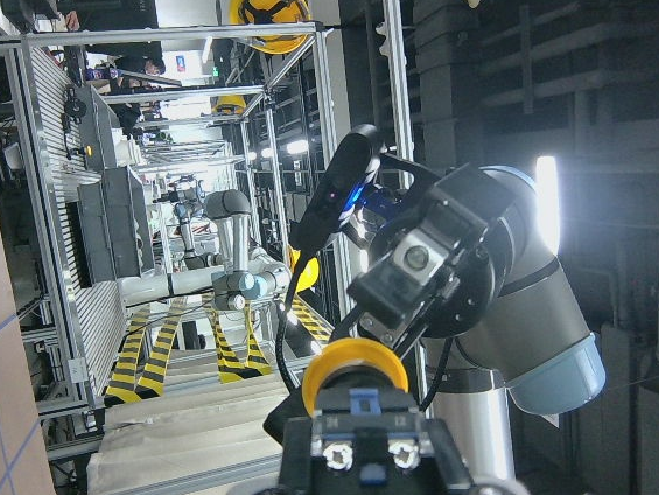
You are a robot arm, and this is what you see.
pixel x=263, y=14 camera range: 170 centimetres
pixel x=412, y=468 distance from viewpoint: 13 centimetres
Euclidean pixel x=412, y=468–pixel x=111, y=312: 226 centimetres
